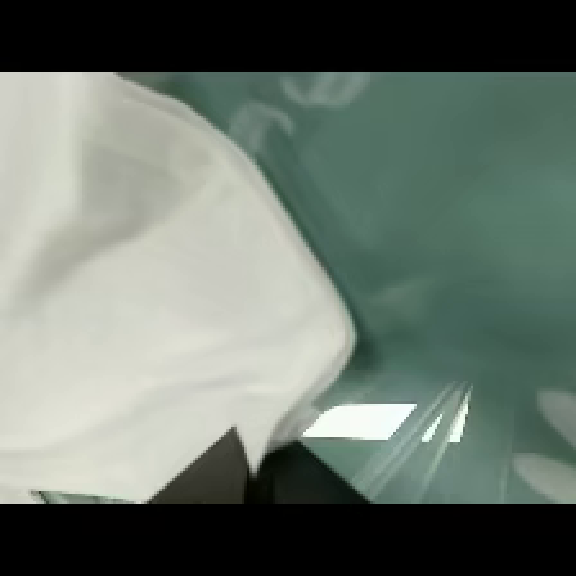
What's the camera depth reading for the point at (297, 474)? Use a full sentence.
The point at (297, 474) has a depth from the camera of 14.7 cm.

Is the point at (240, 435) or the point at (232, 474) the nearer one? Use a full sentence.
From the camera's viewpoint, the closer of the point at (240, 435) and the point at (232, 474) is the point at (232, 474).

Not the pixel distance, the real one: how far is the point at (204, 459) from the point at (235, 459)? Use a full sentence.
Measured point to point, the point at (204, 459) and the point at (235, 459) are 0.8 cm apart.

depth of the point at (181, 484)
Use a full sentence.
The point at (181, 484) sits 13.9 cm from the camera.

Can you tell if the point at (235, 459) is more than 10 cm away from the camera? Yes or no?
Yes

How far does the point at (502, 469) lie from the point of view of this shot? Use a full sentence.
The camera's distance to the point at (502, 469) comes out to 16.7 cm.

